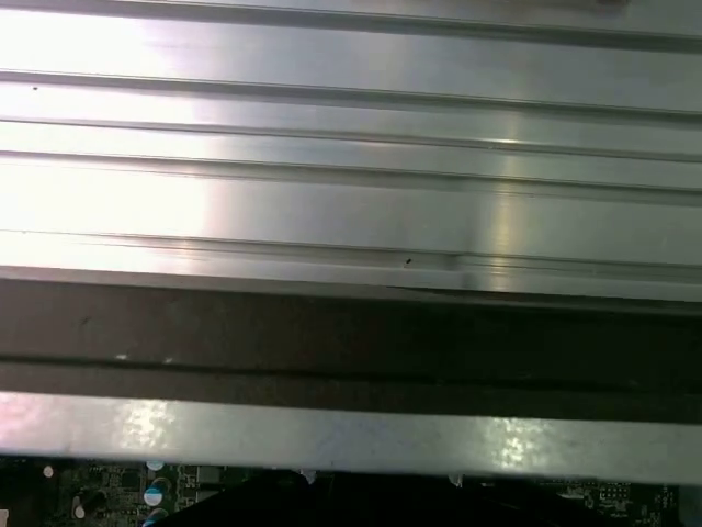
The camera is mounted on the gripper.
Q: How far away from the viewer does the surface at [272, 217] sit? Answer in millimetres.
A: Close to 219 millimetres.
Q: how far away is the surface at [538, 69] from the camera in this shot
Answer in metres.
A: Looks like 0.217 metres.
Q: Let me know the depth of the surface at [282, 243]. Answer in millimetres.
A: About 220 millimetres from the camera.
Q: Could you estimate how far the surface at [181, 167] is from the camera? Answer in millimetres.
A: 215 millimetres from the camera.
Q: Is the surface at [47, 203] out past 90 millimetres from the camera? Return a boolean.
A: true
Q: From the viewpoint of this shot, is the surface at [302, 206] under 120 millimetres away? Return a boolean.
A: false
